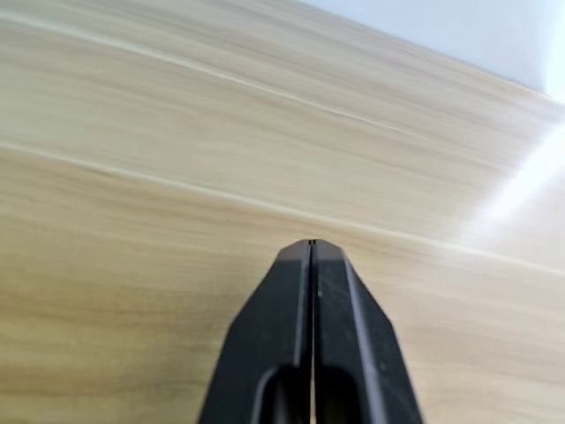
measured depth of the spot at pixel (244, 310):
63 millimeters
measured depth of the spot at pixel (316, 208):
150 millimeters
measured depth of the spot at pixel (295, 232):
137 millimeters
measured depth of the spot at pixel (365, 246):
143 millimeters
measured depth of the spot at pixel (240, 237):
126 millimeters
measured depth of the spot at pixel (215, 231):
125 millimeters
